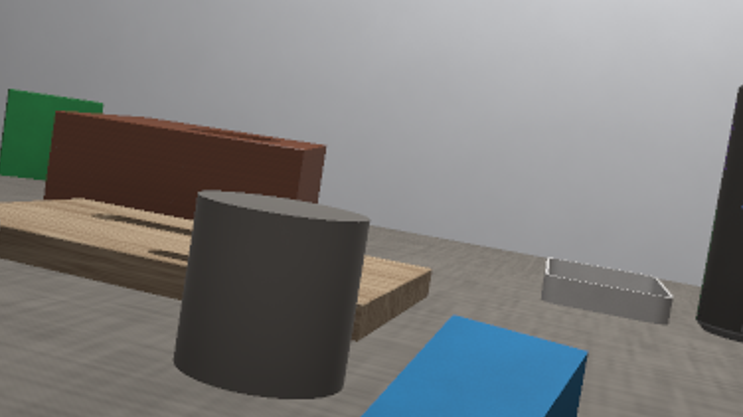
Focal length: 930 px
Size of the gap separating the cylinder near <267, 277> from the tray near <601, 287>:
24.4 cm
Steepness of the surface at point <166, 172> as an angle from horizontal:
90 deg
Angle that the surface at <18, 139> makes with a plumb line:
0 deg
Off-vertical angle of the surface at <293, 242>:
0 deg
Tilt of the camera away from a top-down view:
85 deg
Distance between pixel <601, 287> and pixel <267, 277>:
30.0 cm
